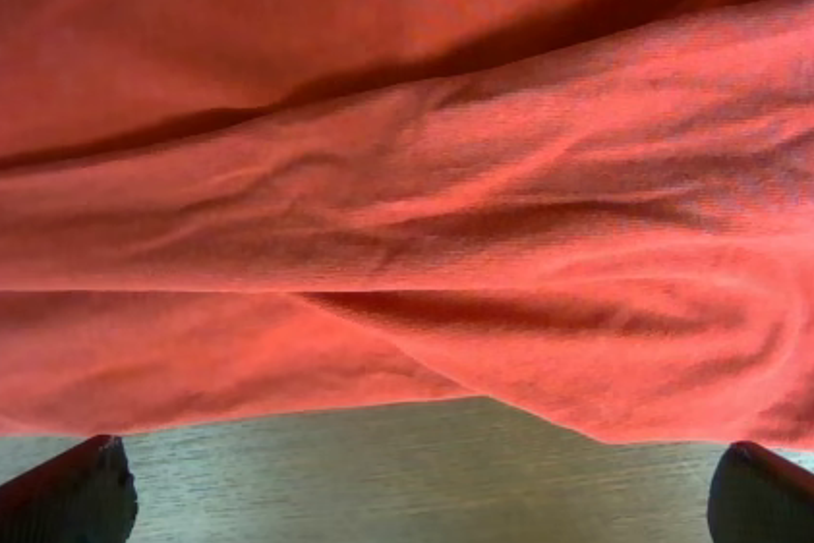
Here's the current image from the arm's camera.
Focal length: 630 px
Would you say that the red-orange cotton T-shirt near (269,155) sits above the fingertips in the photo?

yes

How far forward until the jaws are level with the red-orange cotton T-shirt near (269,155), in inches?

4.6 inches

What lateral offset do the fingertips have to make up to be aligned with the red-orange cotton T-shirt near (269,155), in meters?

left by 0.048 meters

